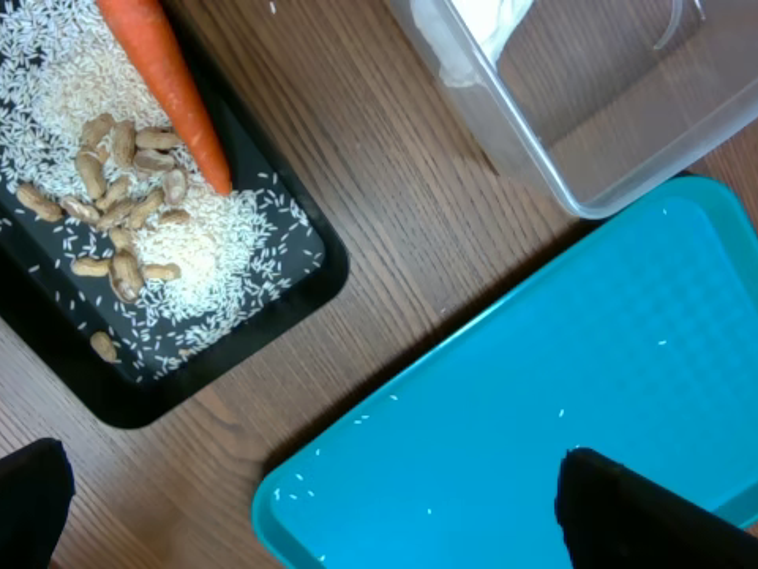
Operator: How much approach distance remains between the fingertips and the tray itself at (638, 357)?
1) 44 millimeters
2) 253 millimeters
3) 142 millimeters
4) 79 millimeters
Robot: 2) 253 millimeters
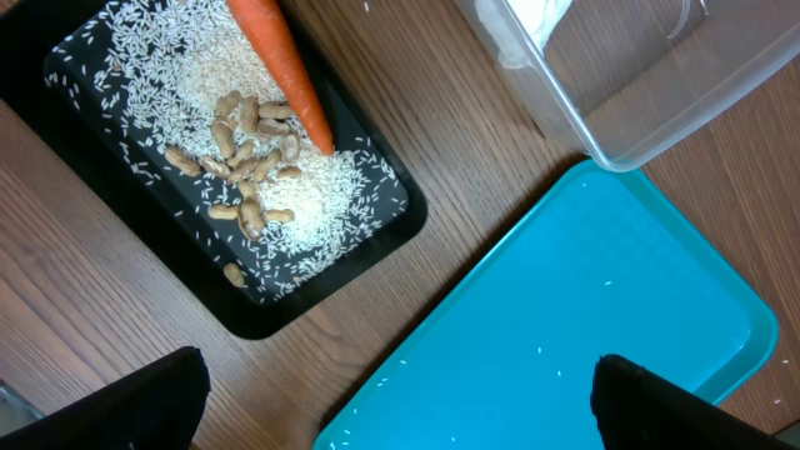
Operator: How much approach distance remains between the fingertips and the black tray at (40, 20)?
1) 438 millimeters
2) 235 millimeters
Robot: 2) 235 millimeters
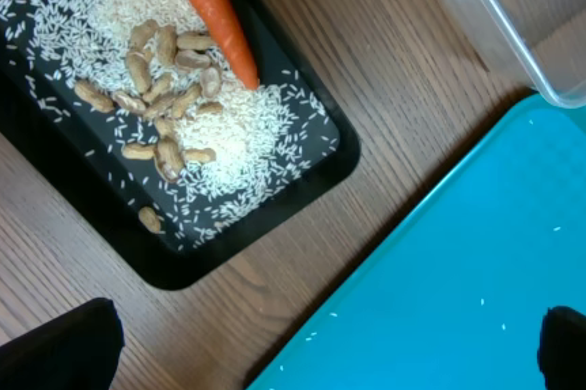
Operator: How much approach distance remains between the fingertips and the tray itself at (552, 226)?
1) 123 millimeters
2) 504 millimeters
3) 249 millimeters
Robot: 3) 249 millimeters
